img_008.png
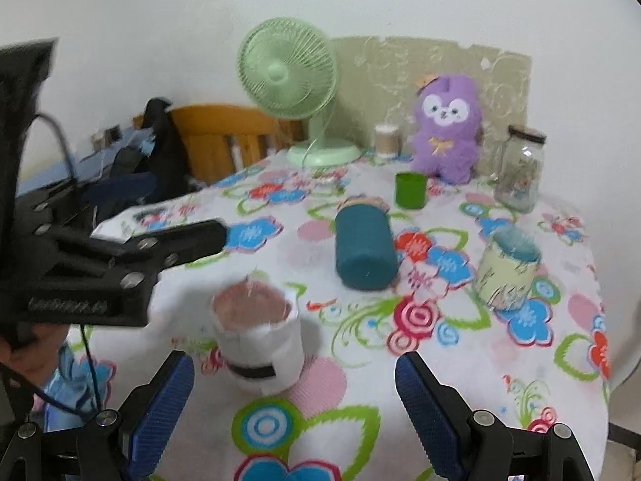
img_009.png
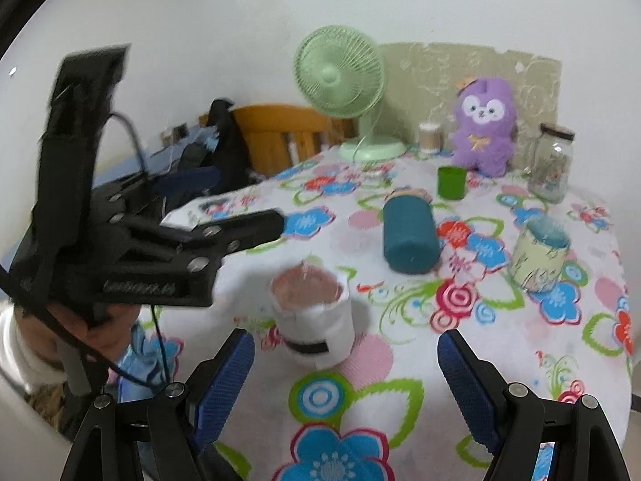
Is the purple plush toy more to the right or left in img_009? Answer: right
